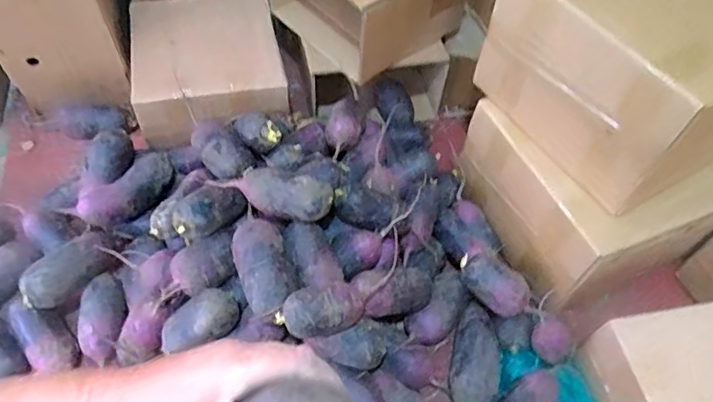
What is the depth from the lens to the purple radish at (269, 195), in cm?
73.5
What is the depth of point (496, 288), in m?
0.763
